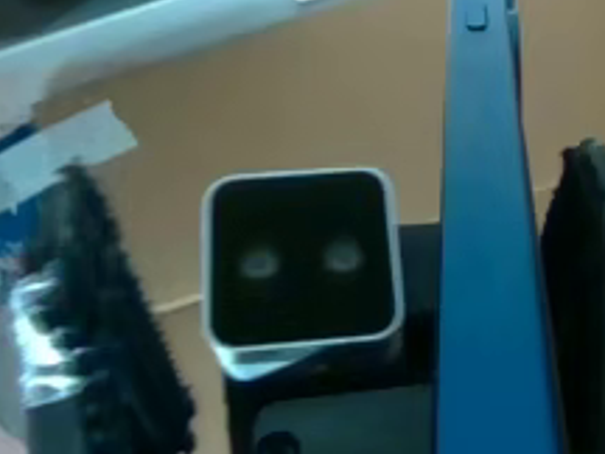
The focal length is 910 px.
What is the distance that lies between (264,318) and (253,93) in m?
0.656

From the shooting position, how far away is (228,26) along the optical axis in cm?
83.3

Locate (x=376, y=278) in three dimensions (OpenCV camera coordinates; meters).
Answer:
(0.017, 0.011, 0.200)

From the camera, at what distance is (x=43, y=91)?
33.68 inches

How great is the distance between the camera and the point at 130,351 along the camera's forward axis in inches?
5.11

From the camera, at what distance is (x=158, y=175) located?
85.7 centimetres

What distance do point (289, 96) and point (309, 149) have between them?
5.1cm

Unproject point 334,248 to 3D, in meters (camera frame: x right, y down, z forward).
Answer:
(0.008, 0.005, 0.204)

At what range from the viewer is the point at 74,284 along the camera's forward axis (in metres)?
0.107

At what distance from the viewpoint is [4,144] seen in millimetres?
855

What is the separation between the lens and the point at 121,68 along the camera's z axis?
871 mm

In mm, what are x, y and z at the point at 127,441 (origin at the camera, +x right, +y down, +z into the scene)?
(-22, 28, 127)

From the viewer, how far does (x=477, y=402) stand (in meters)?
0.084

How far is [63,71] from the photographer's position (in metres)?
0.863

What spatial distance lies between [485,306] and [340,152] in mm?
720

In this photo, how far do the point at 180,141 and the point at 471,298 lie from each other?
2.532 ft
